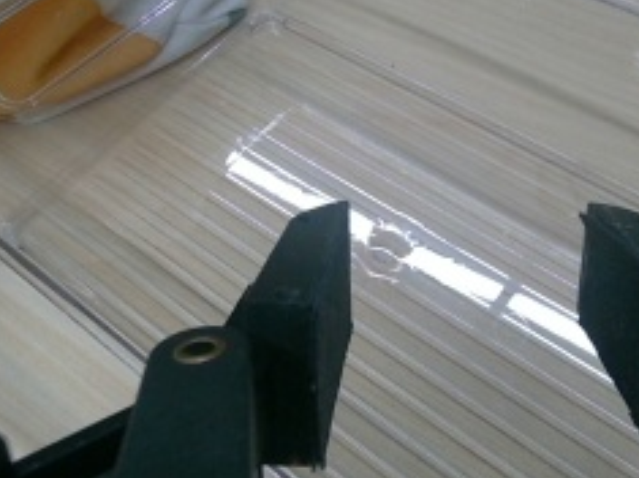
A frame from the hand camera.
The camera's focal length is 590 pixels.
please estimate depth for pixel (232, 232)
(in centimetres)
23 centimetres

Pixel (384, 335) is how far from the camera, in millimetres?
200 millimetres

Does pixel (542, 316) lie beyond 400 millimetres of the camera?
No

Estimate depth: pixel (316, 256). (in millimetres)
85 millimetres

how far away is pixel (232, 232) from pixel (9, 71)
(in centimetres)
10 centimetres

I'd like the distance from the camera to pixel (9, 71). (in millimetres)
240 millimetres

